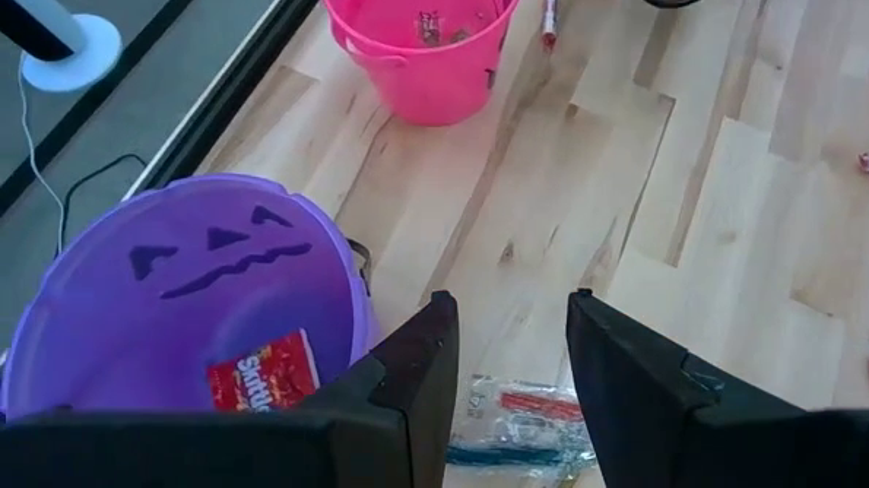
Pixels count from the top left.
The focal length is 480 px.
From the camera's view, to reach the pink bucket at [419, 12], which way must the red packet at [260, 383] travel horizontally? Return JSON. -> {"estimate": "right"}
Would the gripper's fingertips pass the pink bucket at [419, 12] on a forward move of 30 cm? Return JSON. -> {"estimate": false}
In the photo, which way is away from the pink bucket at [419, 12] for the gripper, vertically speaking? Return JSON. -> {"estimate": "down"}
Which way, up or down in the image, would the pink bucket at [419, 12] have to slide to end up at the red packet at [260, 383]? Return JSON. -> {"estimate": "down"}
